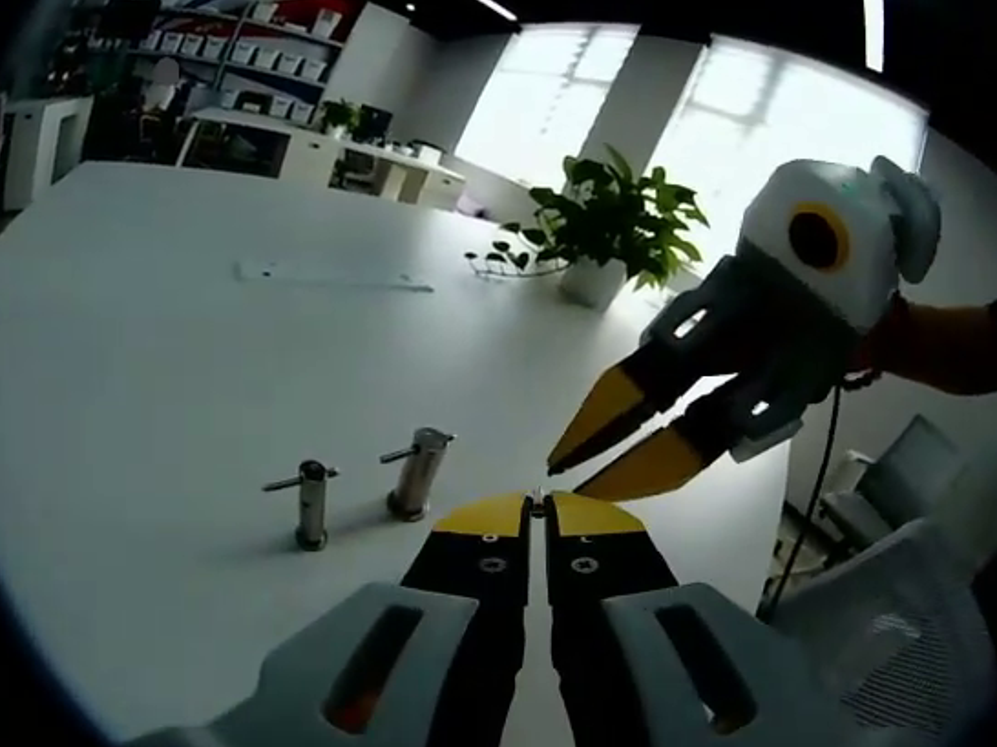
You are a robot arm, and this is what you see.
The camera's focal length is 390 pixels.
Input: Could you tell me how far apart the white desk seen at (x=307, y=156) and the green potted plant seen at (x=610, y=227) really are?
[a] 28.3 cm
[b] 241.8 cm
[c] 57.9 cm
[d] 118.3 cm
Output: [b] 241.8 cm
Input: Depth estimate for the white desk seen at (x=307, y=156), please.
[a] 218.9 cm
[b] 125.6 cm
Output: [a] 218.9 cm
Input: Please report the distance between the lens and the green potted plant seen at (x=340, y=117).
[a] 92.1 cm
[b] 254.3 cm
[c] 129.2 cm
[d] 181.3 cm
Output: [b] 254.3 cm
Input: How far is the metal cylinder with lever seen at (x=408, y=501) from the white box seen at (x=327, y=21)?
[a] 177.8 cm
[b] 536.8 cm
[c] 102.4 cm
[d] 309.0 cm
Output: [b] 536.8 cm
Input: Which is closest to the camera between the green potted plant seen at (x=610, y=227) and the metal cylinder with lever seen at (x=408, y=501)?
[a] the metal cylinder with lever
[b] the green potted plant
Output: [a] the metal cylinder with lever
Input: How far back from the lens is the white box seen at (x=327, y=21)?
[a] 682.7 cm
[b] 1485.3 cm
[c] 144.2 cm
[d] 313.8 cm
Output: [d] 313.8 cm
